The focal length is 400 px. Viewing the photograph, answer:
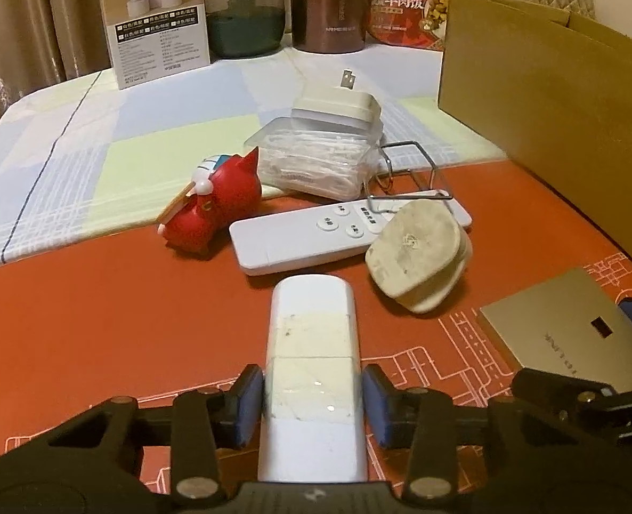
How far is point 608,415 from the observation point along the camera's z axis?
97mm

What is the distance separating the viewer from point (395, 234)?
0.197 m

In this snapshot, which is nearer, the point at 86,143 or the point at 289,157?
the point at 289,157

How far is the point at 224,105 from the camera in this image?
38.0 cm

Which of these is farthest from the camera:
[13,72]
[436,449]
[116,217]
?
[13,72]

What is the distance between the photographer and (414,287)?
0.591ft

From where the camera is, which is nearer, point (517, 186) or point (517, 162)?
point (517, 186)

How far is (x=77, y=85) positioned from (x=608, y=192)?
655 millimetres

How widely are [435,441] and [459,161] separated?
0.271 meters

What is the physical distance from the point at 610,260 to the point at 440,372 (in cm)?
16.3

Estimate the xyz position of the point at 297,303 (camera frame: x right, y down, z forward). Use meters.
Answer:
(-0.008, 0.020, 0.177)

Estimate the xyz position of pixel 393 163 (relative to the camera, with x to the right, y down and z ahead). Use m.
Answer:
(0.058, -0.071, 0.293)

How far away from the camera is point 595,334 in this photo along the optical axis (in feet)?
0.556

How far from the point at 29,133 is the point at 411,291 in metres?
0.466

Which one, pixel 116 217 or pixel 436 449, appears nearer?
pixel 436 449

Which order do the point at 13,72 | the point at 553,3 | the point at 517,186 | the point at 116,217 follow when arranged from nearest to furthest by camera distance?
the point at 116,217, the point at 517,186, the point at 553,3, the point at 13,72

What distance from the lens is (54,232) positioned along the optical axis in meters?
0.243

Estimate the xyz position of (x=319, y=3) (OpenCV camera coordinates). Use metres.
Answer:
(0.005, -0.346, 0.465)

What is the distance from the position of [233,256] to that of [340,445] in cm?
13.2

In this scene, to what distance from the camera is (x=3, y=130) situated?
0.392 m

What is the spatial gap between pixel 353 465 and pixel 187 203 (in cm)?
15.8

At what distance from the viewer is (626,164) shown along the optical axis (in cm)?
20.2

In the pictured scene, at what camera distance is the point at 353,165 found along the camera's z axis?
0.253 metres
